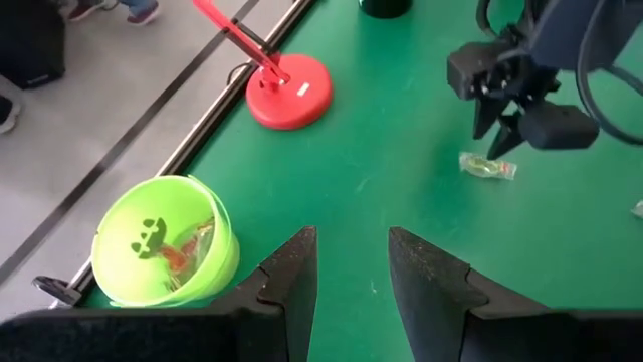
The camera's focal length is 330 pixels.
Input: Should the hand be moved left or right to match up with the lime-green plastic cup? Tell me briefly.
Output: Hmm, left.
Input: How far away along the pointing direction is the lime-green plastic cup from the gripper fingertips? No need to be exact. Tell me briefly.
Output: Approx. 28 cm.
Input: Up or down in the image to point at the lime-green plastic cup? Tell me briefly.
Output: It has to go down to point at the lime-green plastic cup.
